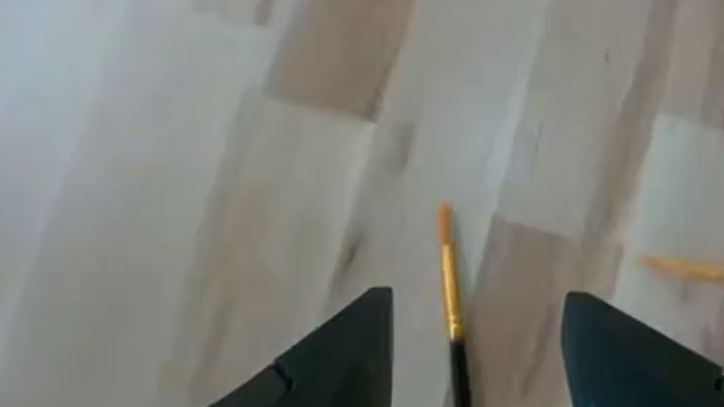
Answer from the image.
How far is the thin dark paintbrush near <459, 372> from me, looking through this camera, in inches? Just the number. 7.3
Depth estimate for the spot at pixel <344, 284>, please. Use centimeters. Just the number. 19.1
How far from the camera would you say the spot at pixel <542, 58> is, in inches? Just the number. 7.8
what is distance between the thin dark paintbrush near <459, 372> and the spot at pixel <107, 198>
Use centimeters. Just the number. 12.3
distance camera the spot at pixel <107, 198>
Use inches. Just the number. 7.8
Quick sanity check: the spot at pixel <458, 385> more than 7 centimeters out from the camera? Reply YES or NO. YES
